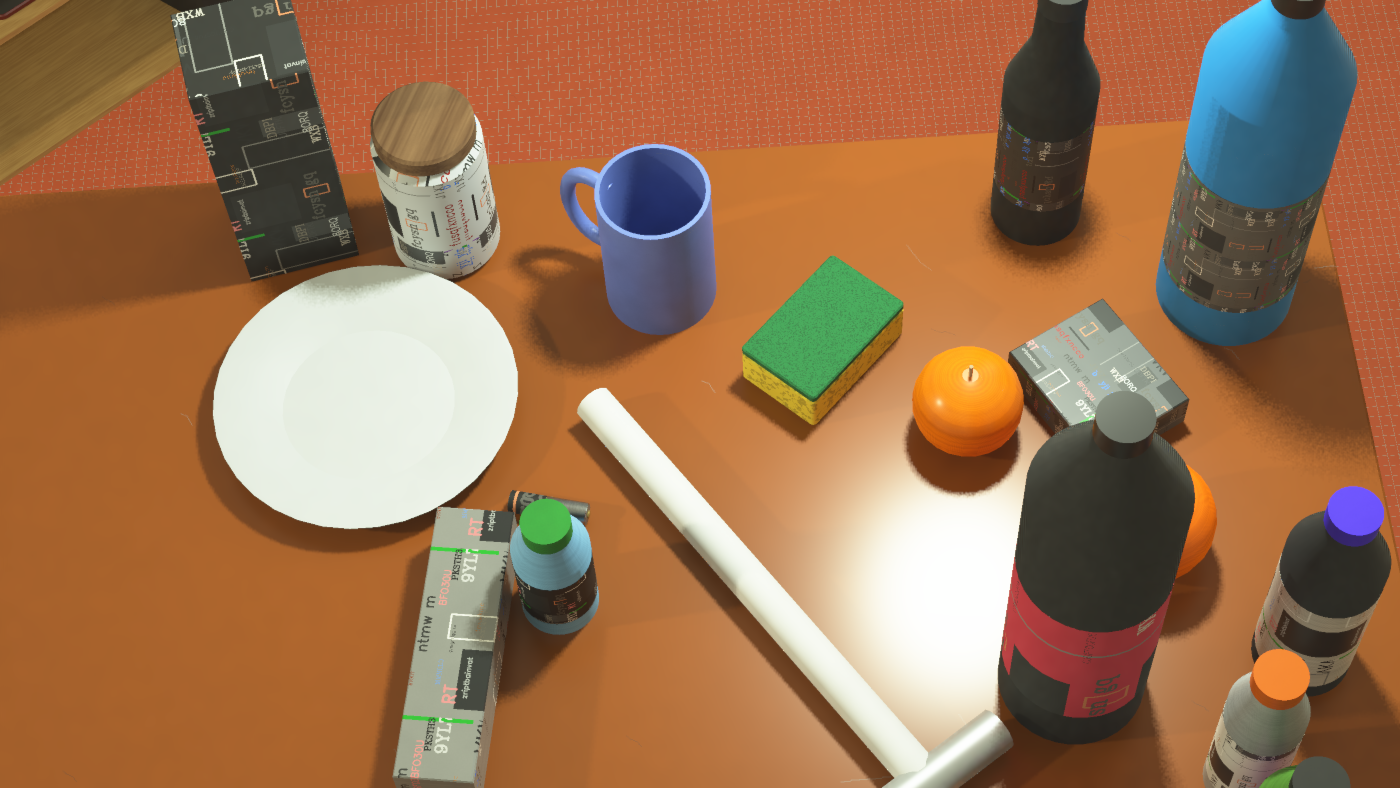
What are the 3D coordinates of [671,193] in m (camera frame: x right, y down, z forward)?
(-0.018, -0.129, 1.635)

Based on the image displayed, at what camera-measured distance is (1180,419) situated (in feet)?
5.252

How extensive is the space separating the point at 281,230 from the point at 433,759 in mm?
385

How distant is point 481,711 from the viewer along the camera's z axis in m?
1.482

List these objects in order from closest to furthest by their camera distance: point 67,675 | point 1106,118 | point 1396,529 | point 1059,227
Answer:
point 67,675, point 1059,227, point 1396,529, point 1106,118

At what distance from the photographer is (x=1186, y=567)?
151.3 cm

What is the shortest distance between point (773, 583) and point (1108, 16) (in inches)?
62.64

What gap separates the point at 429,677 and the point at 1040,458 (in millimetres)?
401

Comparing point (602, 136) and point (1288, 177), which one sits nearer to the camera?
point (1288, 177)

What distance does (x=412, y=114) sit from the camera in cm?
159.0

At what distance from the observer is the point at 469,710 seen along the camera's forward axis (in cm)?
148.3

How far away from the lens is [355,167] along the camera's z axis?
113.84 inches

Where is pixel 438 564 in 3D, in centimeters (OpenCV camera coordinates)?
(-15.8, 10.3, 153.2)

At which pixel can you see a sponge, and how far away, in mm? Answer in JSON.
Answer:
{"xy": [822, 339], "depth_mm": 1606}

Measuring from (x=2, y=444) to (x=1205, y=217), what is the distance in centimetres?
77.4

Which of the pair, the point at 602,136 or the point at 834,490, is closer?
the point at 834,490

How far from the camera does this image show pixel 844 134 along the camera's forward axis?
2.889 m

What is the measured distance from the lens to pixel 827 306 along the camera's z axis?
5.310ft

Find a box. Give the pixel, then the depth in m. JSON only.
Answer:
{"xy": [264, 134], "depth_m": 1.563}
